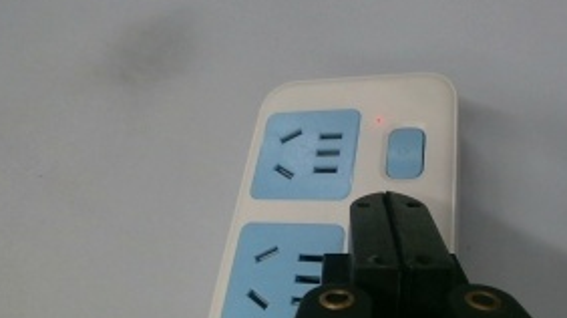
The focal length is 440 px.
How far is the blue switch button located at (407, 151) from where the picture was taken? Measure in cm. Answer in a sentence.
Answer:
The z-distance from the camera to the blue switch button located at (407, 151) is 13.5 centimeters.
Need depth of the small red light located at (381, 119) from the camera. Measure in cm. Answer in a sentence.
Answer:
From the lens, the small red light located at (381, 119) is about 14.2 centimeters away.
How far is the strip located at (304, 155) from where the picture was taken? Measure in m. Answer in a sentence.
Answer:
The z-distance from the camera to the strip located at (304, 155) is 0.144 meters.
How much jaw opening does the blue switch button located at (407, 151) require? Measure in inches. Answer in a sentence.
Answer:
To grasp the blue switch button located at (407, 151), the gripper must open about 0.4 inches.
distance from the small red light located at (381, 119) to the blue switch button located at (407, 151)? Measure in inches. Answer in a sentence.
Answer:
The actual distance between the small red light located at (381, 119) and the blue switch button located at (407, 151) is close to 0.6 inches.
